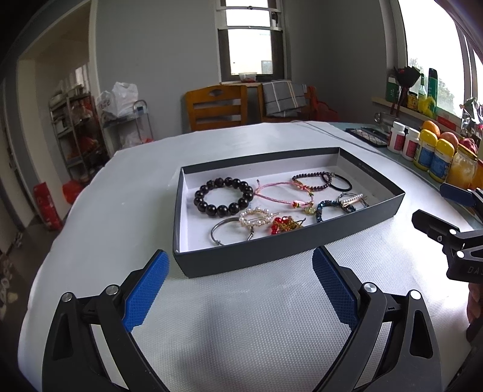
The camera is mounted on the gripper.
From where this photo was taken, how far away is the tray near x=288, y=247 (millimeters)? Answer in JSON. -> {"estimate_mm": 170}
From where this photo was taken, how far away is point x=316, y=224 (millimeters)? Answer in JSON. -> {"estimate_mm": 159}
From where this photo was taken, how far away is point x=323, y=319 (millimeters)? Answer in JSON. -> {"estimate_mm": 122}
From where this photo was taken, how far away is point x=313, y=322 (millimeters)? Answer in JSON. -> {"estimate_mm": 122}
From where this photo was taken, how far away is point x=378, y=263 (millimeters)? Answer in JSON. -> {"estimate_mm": 155}
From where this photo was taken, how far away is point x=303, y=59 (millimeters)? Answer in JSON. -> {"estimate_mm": 1069}
